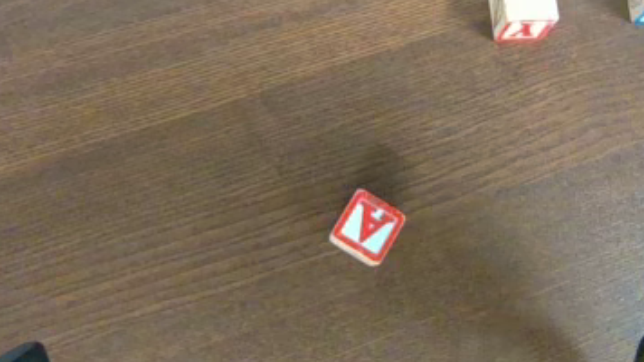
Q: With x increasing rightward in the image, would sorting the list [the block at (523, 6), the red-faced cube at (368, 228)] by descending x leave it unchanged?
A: yes
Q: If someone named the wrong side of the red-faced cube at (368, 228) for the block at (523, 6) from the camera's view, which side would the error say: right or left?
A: left
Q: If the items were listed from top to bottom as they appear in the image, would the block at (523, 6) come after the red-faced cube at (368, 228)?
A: no
